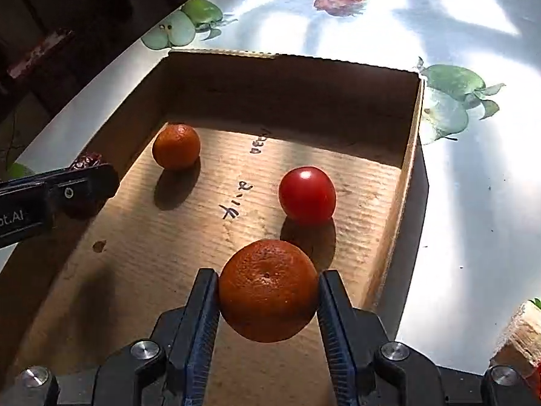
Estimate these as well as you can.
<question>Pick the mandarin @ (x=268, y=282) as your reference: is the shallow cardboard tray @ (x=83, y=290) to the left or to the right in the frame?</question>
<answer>left</answer>
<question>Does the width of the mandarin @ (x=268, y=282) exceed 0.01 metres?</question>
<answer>yep</answer>
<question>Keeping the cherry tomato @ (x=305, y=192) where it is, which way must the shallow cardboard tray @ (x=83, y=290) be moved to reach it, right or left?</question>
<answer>right</answer>
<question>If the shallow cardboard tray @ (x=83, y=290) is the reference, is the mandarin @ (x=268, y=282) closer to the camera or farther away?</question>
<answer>closer</answer>
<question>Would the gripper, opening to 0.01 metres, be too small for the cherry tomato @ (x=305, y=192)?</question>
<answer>yep</answer>
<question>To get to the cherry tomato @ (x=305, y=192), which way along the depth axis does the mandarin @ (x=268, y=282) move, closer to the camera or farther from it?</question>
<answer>farther</answer>
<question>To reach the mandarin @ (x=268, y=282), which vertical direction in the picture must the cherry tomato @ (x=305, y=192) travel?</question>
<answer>down</answer>
